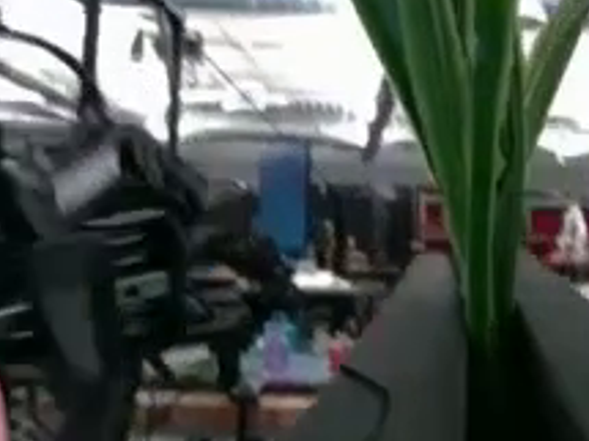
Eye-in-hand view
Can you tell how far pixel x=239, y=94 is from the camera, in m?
I'd estimate 5.442 m.
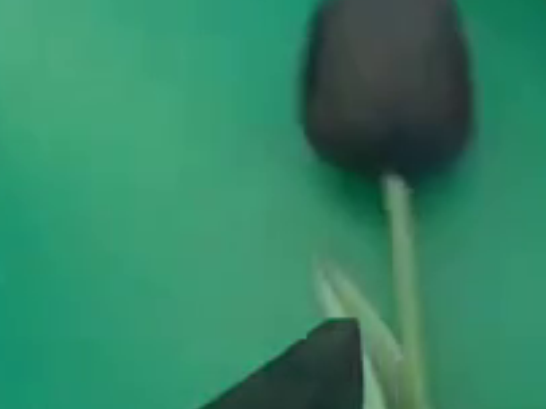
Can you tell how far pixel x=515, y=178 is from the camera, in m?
I'd estimate 0.191 m.
